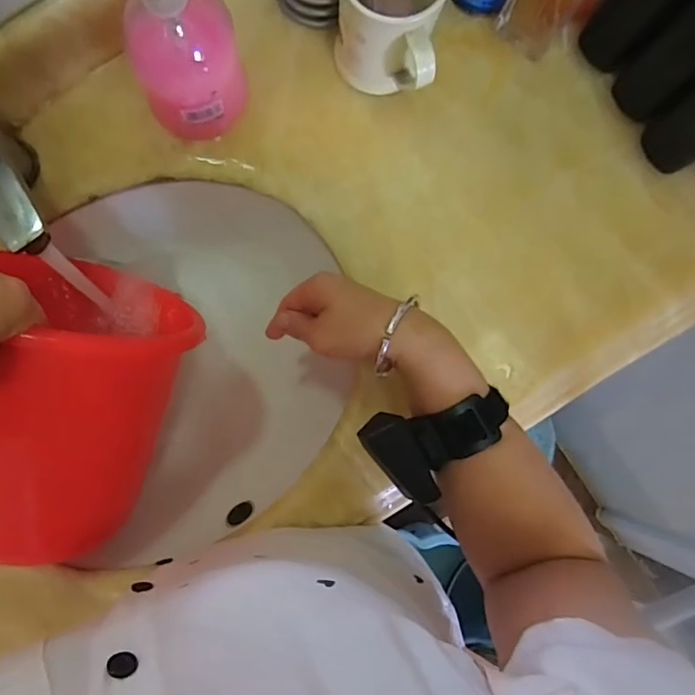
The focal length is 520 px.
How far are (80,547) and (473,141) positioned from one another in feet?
1.595

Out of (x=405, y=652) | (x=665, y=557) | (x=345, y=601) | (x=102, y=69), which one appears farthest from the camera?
(x=665, y=557)

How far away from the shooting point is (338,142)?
18.34 inches

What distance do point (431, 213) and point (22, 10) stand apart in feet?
1.155

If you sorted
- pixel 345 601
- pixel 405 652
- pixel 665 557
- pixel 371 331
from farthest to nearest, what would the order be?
pixel 665 557, pixel 371 331, pixel 345 601, pixel 405 652

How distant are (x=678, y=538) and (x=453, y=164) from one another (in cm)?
97.4

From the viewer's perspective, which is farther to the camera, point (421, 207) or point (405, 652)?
point (421, 207)

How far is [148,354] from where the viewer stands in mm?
394

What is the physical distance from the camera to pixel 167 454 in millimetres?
540

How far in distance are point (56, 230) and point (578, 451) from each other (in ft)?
3.852

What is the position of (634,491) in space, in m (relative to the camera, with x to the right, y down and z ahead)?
(0.596, 0.307, 1.130)

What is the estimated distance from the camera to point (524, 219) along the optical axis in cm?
48.1

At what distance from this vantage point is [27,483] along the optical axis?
0.368 metres

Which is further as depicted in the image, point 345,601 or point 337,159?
point 337,159

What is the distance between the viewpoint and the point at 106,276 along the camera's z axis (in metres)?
0.485

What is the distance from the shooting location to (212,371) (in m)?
0.584

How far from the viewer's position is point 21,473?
36.3cm

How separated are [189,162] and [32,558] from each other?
0.365 meters

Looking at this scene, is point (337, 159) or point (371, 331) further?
point (337, 159)

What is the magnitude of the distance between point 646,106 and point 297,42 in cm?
30.0

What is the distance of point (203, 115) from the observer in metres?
0.431

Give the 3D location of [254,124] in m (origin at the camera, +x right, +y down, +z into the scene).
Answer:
(-0.084, -0.194, 0.468)

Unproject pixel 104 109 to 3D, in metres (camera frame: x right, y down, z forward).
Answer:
(-0.216, -0.209, 0.457)
